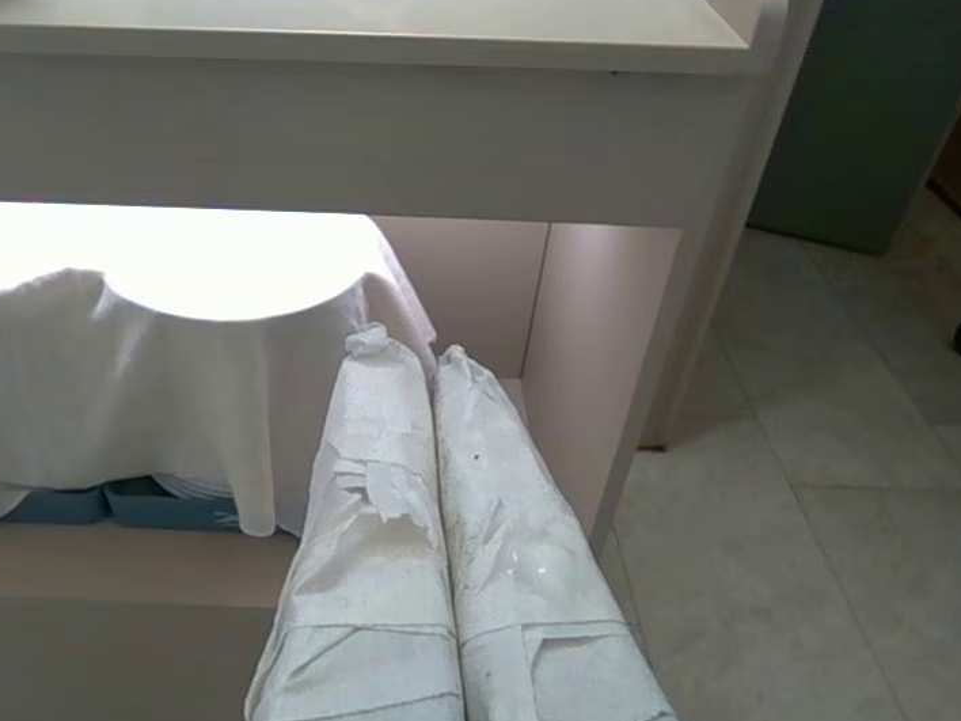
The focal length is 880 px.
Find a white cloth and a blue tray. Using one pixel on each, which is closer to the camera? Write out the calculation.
White cloth: pixel (54, 346), depth ~ 75.8 cm
Blue tray: pixel (49, 507), depth ~ 86.2 cm
Compare the depths: 75.8 < 86.2
Closer to the camera: white cloth
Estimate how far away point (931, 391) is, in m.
1.682
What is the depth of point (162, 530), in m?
0.875
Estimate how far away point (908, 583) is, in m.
1.356
